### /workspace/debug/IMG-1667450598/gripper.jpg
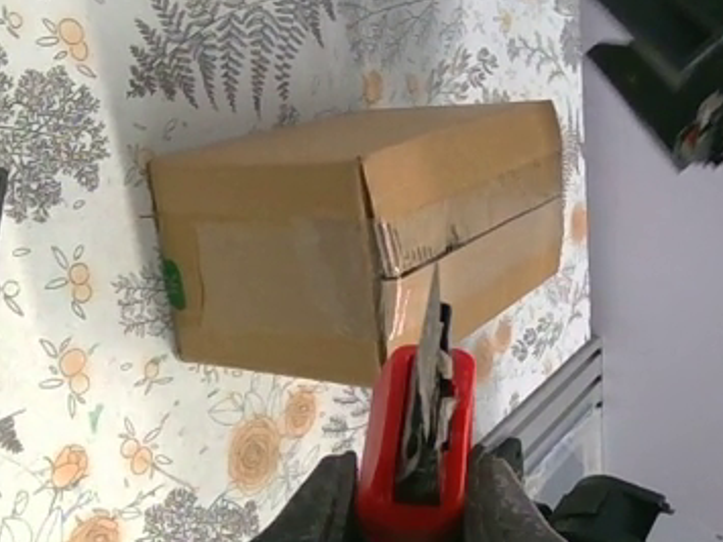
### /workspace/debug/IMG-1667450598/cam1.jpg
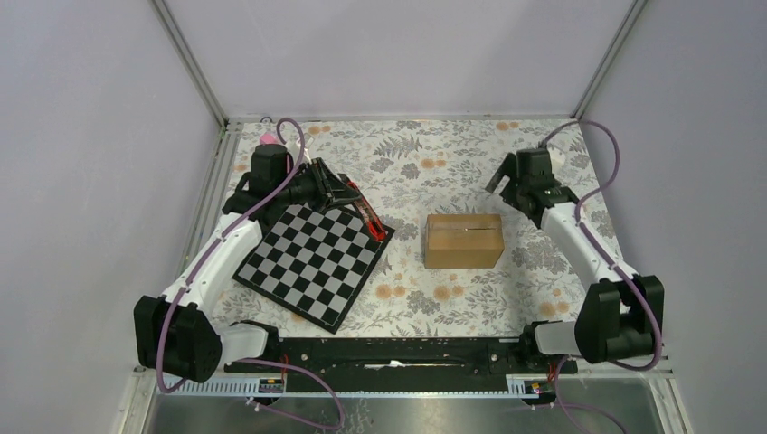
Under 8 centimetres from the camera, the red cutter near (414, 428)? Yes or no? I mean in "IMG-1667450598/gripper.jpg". no
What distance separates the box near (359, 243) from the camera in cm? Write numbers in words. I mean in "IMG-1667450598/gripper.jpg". thirty-four centimetres
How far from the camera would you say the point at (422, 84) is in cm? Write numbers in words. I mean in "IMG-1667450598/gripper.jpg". fifty-nine centimetres
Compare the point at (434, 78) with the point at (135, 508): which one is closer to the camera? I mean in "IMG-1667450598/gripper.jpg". the point at (135, 508)
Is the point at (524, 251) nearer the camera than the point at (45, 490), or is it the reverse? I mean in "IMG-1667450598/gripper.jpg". the point at (45, 490)
